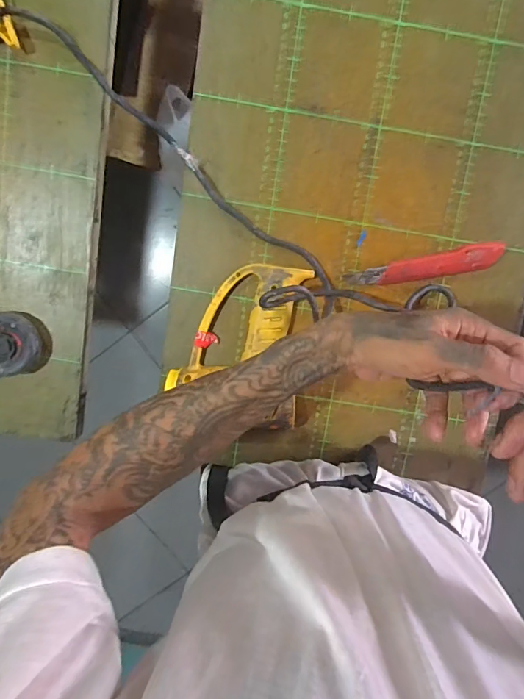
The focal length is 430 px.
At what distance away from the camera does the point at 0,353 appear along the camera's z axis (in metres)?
0.481

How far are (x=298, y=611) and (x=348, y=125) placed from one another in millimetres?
441

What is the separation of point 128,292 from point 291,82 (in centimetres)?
103.7

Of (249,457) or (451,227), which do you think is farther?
(249,457)

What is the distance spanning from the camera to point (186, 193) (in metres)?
0.461

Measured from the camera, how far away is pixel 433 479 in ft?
1.692

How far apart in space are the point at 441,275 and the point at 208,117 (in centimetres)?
30.6

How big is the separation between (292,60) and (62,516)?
46.5 cm

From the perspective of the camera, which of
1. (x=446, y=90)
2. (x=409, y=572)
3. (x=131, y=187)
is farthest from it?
(x=131, y=187)

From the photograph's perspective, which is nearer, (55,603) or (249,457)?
(55,603)

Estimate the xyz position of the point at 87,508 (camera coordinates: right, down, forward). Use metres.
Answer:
(-0.121, 0.112, 0.321)

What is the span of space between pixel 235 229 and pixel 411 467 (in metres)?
0.348

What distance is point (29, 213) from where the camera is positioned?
48.5 cm

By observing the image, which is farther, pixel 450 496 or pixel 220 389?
pixel 450 496

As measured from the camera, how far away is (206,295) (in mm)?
489

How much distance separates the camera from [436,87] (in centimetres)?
43.1

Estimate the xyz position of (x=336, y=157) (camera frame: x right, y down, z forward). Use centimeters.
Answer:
(8.3, -20.9, 45.3)

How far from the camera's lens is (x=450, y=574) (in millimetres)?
307

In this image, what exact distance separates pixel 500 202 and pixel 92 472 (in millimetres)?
483

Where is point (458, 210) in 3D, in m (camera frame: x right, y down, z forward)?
(0.219, -0.154, 0.453)

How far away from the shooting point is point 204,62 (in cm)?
44.5

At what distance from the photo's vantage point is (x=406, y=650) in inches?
9.10

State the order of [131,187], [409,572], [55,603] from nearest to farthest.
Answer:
[55,603], [409,572], [131,187]
